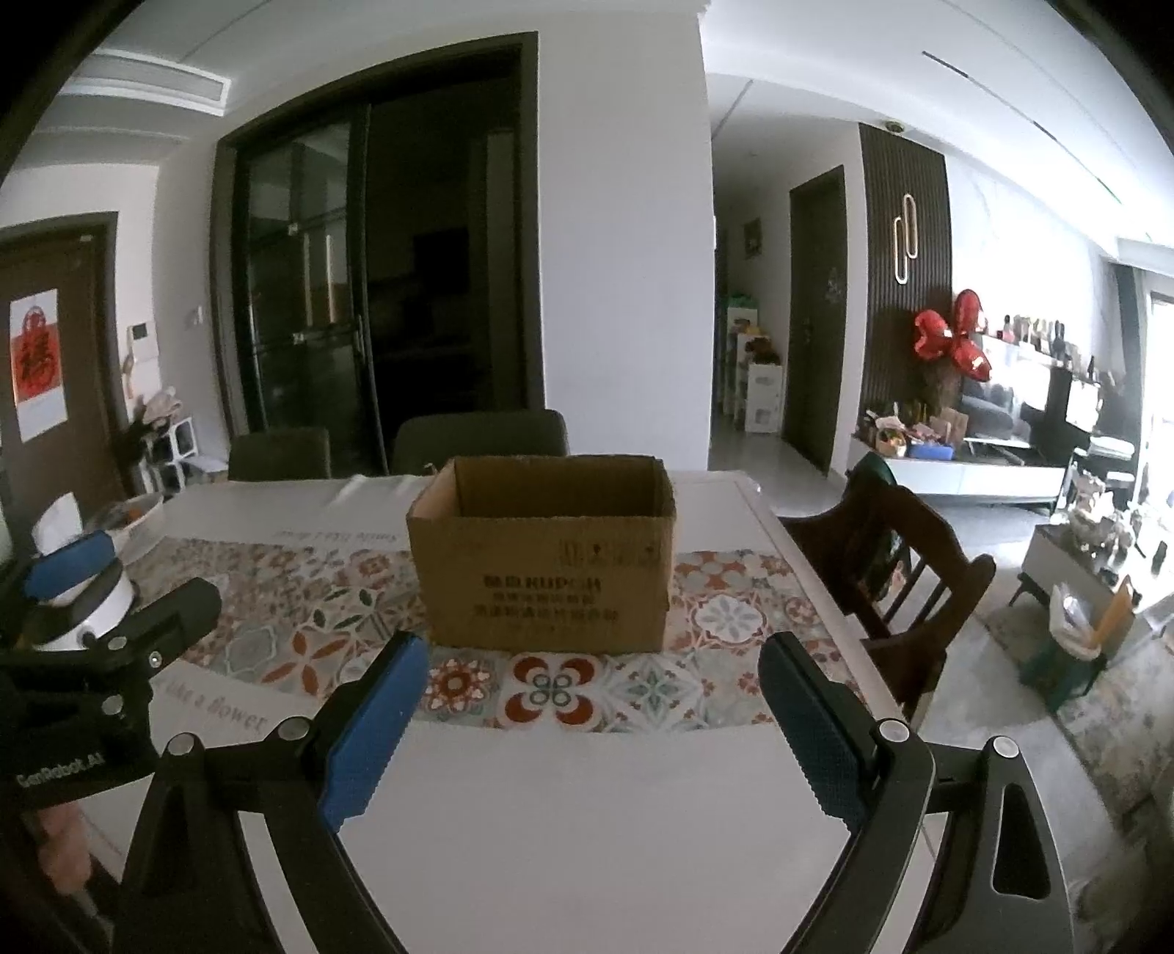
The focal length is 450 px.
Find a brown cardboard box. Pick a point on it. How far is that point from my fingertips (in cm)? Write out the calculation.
Where the fingertips would meet: pixel (598, 630), depth ≈ 12.9 cm
Brown cardboard box: pixel (552, 555), depth ≈ 36.8 cm
Forward = object depth − fingertip depth = 36.8 − 12.9 = 23.9 cm
Right of the fingertips ≈ -3.6 cm
Down from the fingertips ≈ 0.4 cm
Straight-line distance = √(forward² + right² + down²) = √(23.9² + (-3.6)² + 0.4²) = 24.2 cm
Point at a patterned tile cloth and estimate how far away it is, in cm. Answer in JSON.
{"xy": [307, 617], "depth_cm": 45.8}
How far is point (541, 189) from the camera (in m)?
1.23
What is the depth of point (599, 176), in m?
1.21
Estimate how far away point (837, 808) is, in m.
0.06
